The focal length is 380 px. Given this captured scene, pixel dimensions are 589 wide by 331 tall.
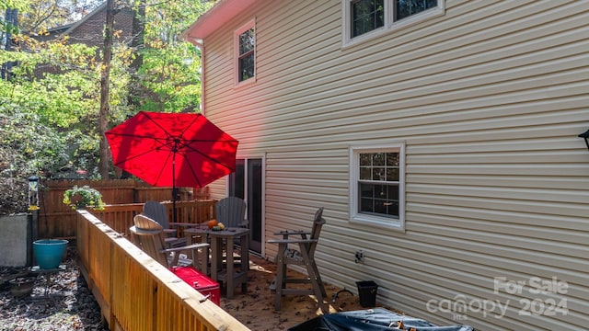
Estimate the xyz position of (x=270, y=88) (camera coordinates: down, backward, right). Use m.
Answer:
(-1.52, -7.45, -0.48)

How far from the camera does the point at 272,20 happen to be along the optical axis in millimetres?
7352

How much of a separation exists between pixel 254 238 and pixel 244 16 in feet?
16.1

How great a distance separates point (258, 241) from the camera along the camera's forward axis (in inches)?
313

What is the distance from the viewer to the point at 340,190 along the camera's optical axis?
5582 millimetres

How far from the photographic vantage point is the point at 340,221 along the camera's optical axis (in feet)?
18.3

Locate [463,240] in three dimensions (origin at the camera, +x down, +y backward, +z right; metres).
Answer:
(0.78, -3.90, 1.75)

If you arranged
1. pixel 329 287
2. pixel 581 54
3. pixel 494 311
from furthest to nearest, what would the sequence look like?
pixel 329 287
pixel 494 311
pixel 581 54

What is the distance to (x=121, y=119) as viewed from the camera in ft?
46.9

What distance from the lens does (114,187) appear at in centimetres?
1000

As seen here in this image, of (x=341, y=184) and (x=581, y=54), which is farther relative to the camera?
(x=341, y=184)

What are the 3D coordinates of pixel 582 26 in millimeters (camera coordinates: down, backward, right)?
(-1117, -3014, 2305)

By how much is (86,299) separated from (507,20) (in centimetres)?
619

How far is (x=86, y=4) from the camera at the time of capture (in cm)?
1927

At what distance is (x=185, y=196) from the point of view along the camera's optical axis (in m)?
11.5

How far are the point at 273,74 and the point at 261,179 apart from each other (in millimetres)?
2128

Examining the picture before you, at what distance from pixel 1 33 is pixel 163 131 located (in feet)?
40.5

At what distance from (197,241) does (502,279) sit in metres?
6.24

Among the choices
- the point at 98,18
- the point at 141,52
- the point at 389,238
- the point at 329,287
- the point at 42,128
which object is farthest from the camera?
the point at 98,18

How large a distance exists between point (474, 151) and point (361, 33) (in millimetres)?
2473

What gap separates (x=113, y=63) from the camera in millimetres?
14062

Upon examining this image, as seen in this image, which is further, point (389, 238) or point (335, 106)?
point (335, 106)

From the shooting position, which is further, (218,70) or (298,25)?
(218,70)
